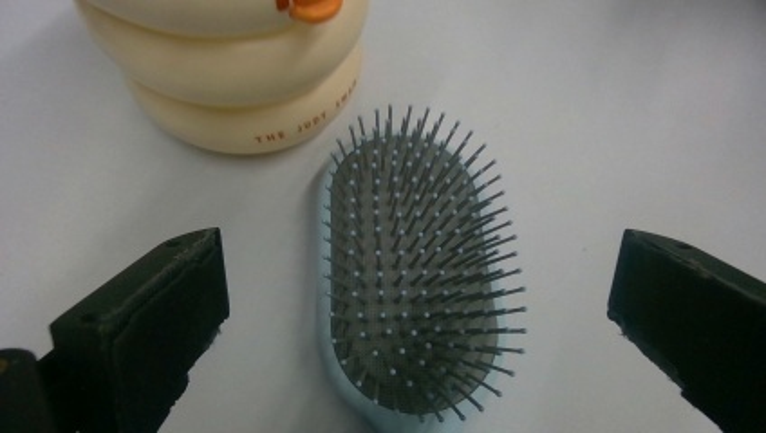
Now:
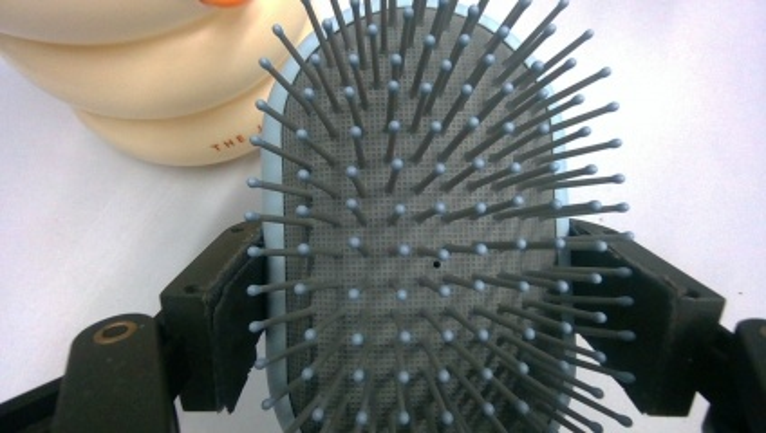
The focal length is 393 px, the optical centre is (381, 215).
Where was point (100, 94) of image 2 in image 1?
[172, 78]
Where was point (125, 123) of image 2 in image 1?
[180, 106]
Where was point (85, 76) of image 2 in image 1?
[165, 61]
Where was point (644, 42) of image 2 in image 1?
[633, 102]
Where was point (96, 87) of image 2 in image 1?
[171, 72]
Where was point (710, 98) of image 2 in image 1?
[684, 158]
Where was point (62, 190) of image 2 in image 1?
[97, 159]
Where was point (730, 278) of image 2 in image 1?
hidden
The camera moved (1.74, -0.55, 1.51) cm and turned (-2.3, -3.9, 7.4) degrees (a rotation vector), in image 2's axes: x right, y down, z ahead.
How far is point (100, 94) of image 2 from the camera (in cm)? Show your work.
Match in image 1: (172, 78)
Lens distortion: small
With the camera's turn undone = (172, 78) rotated by (2.3, 3.9, -7.4) degrees = (186, 91)
Shift in x = 186 − 100 = 86 px
Pixels from centre = 186 − 381 = -195 px
Depth = (focal length × move right − pixels from centre × move ahead) / shift = (393 × 1.74 − (-195) × 1.51) / 86 = (683.82 − (-294.45)) / 86 = 978.27 / 86 = 11.4 cm
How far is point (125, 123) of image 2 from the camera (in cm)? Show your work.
Match in image 1: (180, 106)
Lens distortion: small
With the camera's turn undone = (180, 106) rotated by (2.3, 3.9, -7.4) degrees = (198, 117)
Shift in x = 198 − 125 = 73 px
Pixels from centre = 198 − 381 = -183 px
Depth = (focal length × move right − pixels from centre × move ahead) / shift = (393 × 1.74 − (-183) × 1.51) / 73 = (683.82 − (-276.33)) / 73 = 960.15 / 73 = 13.2 cm
